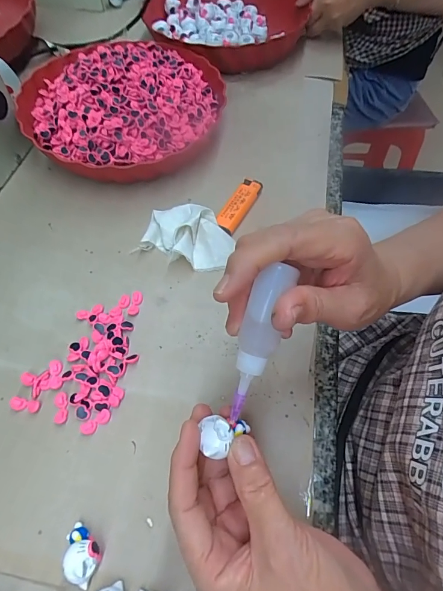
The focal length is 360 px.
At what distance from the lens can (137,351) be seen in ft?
1.04

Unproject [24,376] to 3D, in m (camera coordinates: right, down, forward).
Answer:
(-0.161, 0.066, 0.296)

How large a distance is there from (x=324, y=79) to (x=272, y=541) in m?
0.57

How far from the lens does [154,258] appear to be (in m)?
0.37

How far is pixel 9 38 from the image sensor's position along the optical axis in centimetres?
51.1

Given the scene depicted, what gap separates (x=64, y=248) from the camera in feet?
1.25

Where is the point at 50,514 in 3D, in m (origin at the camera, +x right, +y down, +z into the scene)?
(-0.121, 0.154, 0.256)

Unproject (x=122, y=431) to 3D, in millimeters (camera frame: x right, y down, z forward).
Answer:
(-78, 107, 284)

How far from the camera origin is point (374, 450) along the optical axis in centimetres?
27.6

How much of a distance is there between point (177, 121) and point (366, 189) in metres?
0.43

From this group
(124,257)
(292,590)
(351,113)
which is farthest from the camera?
(351,113)

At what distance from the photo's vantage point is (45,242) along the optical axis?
382 mm

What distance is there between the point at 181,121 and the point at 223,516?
0.39 meters

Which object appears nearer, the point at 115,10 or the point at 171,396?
the point at 171,396

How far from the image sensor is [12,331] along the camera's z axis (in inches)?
12.74

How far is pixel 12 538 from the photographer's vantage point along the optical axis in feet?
0.81

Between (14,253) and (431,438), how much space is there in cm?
38.9

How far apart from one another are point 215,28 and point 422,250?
1.693ft

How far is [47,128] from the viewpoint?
1.386 ft

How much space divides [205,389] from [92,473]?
104 millimetres

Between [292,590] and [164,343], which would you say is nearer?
[292,590]

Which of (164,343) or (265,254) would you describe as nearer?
(265,254)

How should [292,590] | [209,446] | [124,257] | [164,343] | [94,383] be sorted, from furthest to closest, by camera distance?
[124,257] → [164,343] → [94,383] → [209,446] → [292,590]
